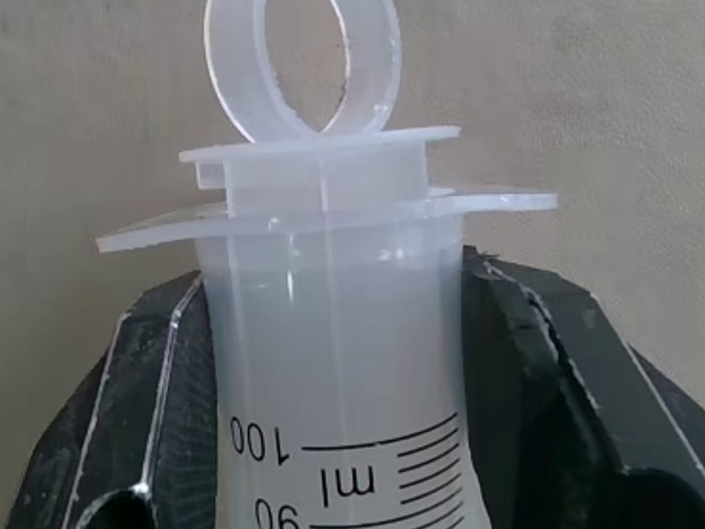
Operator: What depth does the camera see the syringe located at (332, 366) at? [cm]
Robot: 9.0 centimetres.
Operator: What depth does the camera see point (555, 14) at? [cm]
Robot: 13.2 centimetres.
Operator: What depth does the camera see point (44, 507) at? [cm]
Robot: 6.0 centimetres.
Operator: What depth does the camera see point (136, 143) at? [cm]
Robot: 11.1 centimetres.
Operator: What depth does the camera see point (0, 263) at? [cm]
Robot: 10.8 centimetres.
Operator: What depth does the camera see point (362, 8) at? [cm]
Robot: 9.5 centimetres.
